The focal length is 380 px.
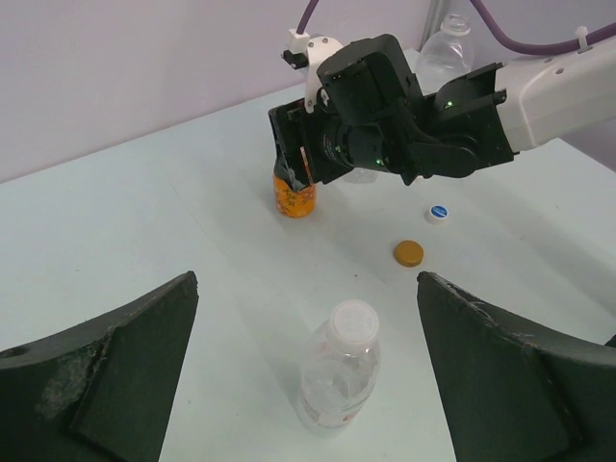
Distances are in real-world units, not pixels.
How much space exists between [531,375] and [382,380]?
391 mm

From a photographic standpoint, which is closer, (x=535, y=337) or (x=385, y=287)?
(x=535, y=337)

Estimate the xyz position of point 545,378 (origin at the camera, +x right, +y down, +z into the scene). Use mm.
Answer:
(43, 27, 68)

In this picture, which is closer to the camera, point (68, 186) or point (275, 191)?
point (275, 191)

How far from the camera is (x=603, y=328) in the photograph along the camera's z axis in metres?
0.483

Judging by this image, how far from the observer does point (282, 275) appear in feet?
1.696

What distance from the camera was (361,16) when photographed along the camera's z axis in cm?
80.4

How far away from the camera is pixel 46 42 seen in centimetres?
52.7

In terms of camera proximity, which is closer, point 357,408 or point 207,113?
point 357,408

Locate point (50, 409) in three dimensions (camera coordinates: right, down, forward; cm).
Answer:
(-4.6, 3.1, 6.6)

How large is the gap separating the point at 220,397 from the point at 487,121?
383 millimetres

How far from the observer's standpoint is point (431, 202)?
60.7 cm

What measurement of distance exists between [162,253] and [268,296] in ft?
0.556

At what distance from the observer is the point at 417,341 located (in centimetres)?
46.5

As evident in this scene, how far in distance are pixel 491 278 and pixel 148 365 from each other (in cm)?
51.4

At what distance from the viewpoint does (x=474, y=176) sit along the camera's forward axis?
0.650 metres

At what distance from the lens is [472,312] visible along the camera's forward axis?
0.100 meters

